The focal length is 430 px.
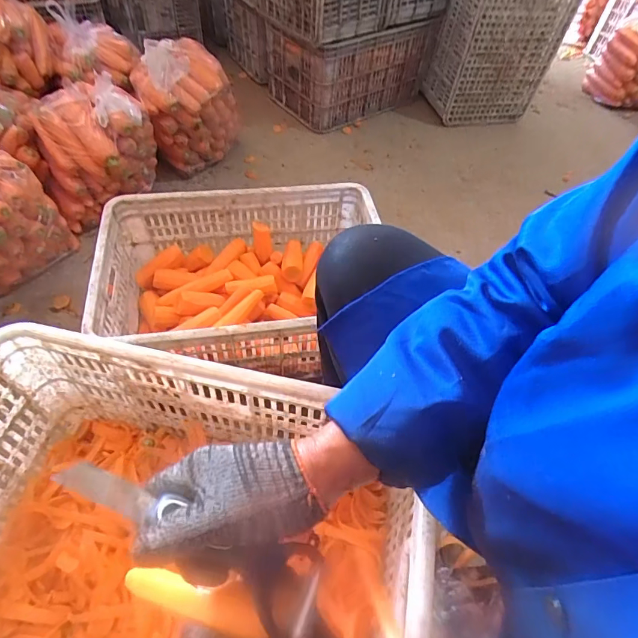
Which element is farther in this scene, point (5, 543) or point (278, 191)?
point (278, 191)

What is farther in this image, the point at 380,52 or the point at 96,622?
the point at 380,52

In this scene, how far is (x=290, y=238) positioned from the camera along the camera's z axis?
3.236ft

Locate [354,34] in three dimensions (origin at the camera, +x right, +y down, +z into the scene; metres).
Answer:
(0.116, -0.937, 1.406)

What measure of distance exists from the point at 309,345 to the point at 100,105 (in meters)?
0.79

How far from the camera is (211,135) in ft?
4.24

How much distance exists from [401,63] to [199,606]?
1.74 meters

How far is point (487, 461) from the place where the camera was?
10.79 inches

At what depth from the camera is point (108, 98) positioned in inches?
40.33

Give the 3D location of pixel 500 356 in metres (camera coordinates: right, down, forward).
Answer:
(0.133, 0.028, 0.313)

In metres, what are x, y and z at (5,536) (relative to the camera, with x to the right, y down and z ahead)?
(-0.486, 0.338, 0.662)

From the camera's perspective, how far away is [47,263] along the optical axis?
1062mm

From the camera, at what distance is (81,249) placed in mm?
1157

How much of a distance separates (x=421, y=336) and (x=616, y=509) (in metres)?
0.18

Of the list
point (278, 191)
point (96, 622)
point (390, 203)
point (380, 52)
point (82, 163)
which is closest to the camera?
point (96, 622)

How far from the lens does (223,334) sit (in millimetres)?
661

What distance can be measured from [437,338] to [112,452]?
626 millimetres

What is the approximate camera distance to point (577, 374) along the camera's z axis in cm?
20.6

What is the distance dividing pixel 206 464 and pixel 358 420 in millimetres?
111

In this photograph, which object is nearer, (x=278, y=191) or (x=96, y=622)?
(x=96, y=622)

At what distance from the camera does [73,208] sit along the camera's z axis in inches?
44.21

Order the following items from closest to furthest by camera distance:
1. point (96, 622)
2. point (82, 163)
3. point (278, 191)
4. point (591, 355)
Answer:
point (591, 355) < point (96, 622) < point (278, 191) < point (82, 163)

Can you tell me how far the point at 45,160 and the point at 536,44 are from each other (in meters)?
1.57
